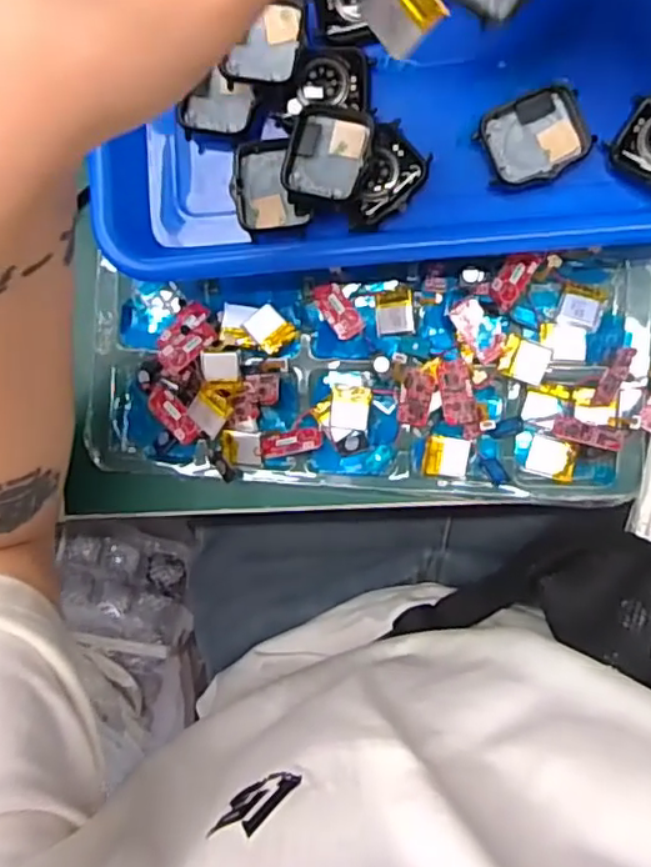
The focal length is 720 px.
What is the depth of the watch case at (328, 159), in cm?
32.2
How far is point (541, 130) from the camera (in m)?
0.313
